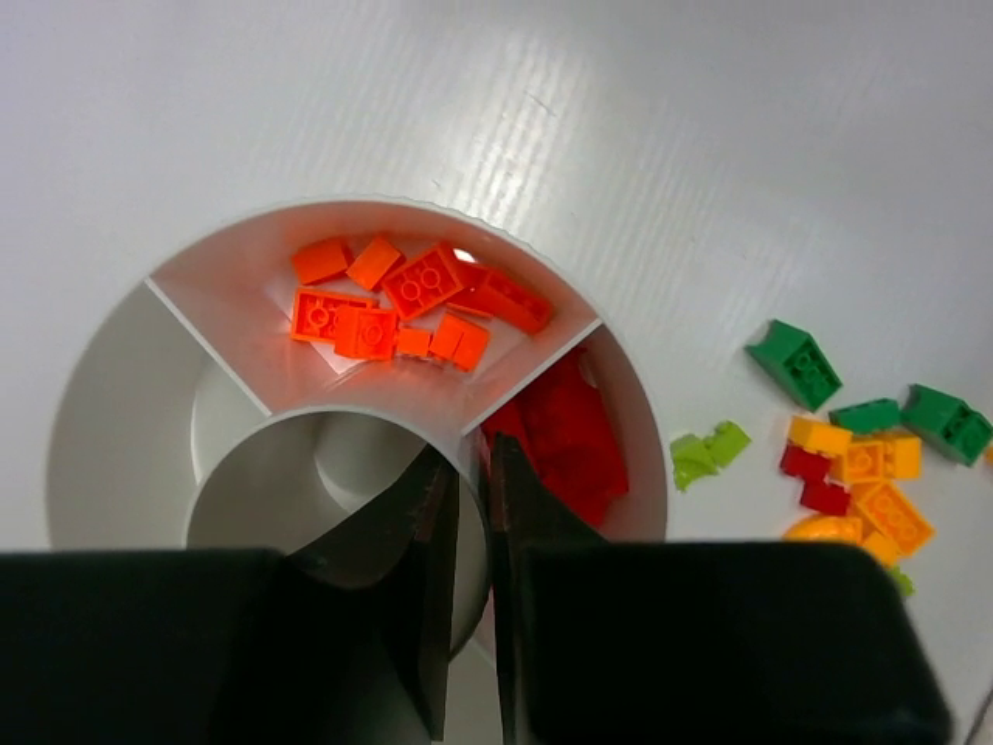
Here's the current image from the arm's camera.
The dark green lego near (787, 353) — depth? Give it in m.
0.219 m
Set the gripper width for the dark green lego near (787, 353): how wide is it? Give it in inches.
0.8 in
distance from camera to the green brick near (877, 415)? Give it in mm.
233 mm
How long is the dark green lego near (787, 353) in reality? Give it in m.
0.035 m
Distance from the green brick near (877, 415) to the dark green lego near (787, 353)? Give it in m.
0.051 m
